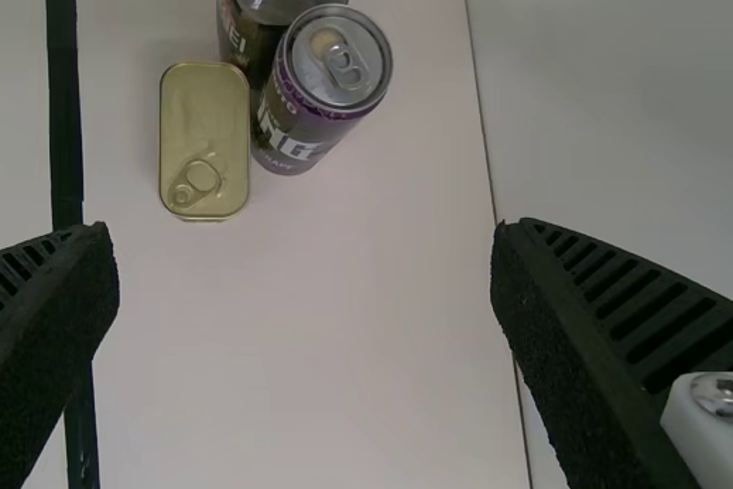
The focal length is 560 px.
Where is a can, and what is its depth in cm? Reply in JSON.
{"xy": [329, 81], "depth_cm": 26.3}
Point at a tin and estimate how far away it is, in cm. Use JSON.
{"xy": [204, 153], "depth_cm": 34.4}
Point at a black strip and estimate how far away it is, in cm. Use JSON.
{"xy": [65, 127], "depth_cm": 36.8}
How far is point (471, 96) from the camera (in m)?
0.454
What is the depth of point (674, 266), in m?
0.291
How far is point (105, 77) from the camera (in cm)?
38.0
